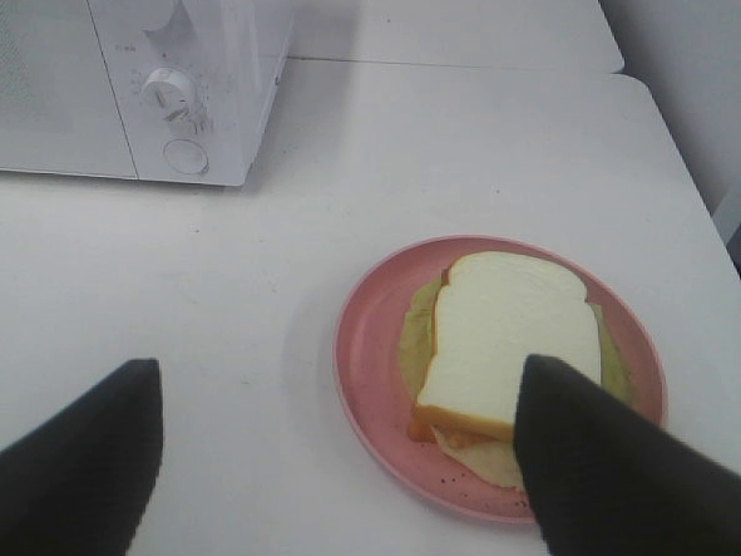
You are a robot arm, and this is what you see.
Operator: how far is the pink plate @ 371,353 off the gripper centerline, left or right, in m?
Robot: Right: 0.028 metres.
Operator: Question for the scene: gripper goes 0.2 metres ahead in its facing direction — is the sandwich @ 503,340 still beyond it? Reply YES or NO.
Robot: YES.
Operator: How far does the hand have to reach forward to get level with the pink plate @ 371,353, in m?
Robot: 0.276 metres.
